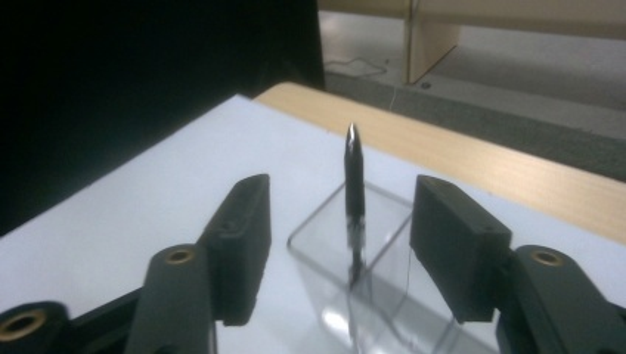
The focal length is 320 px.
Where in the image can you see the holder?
(384, 294)

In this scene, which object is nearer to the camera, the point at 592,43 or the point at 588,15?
the point at 588,15

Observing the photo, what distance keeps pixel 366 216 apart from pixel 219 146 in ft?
0.937

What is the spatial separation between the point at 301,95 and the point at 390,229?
0.392m

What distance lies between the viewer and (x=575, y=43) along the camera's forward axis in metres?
1.811

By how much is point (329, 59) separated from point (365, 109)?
1782mm

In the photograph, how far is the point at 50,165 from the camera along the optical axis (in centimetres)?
92.4

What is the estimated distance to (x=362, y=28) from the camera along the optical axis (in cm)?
241.6

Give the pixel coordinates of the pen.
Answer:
[355,185]

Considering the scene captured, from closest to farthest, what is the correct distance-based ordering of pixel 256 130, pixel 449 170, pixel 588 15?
1. pixel 449 170
2. pixel 256 130
3. pixel 588 15

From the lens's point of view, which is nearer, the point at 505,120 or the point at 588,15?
the point at 588,15

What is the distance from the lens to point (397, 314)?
234mm

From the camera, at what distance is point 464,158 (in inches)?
14.51

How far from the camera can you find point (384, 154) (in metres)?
0.364

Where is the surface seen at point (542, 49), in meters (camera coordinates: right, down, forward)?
(1.317, -0.732, 1.823)

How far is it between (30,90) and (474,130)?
157.6 centimetres

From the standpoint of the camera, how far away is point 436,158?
37.6 cm

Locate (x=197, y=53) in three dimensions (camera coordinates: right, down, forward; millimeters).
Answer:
(-420, -449, 1163)

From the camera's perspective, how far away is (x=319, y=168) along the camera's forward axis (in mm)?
365
